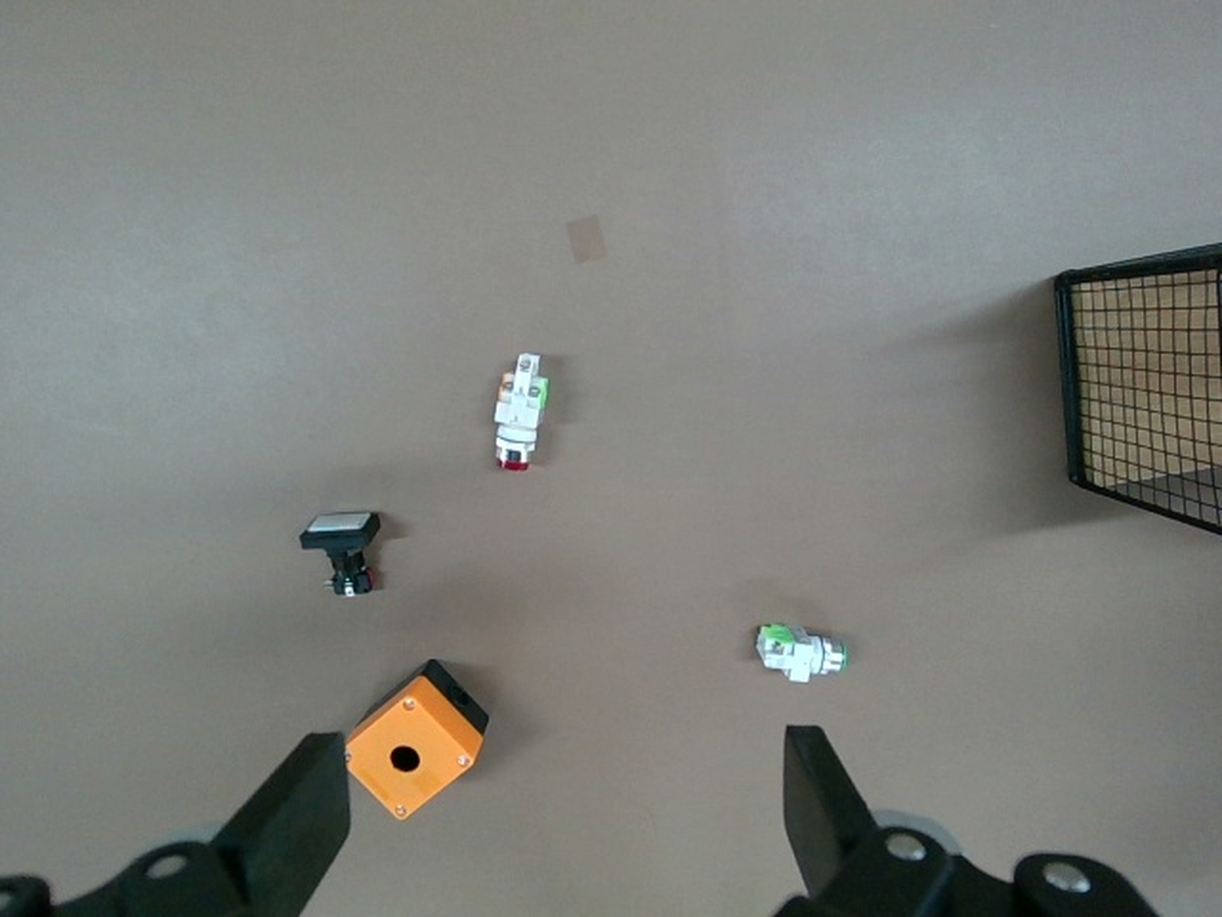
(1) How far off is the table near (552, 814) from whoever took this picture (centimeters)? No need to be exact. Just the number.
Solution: 61
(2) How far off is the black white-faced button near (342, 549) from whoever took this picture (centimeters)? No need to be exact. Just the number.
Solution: 53
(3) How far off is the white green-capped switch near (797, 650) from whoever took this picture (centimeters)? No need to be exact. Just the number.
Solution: 54
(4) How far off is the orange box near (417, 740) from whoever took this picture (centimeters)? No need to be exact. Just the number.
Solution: 53
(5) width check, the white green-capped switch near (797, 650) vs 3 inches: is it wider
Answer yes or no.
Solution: No
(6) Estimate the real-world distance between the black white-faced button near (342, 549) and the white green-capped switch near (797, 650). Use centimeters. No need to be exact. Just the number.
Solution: 34
